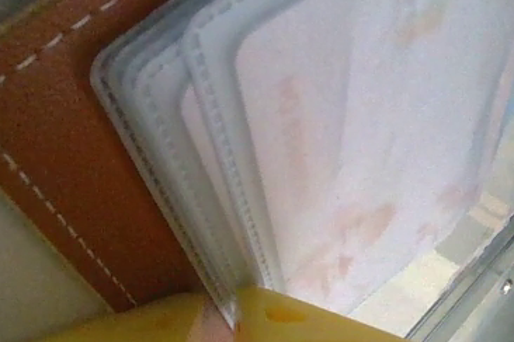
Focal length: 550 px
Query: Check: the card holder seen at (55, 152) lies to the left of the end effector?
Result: Yes
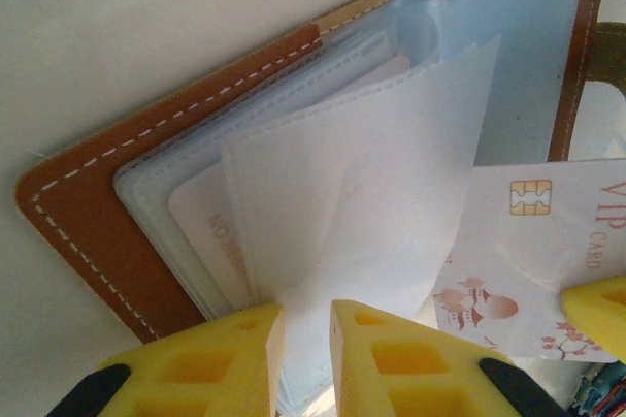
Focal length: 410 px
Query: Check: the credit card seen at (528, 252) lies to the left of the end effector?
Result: No
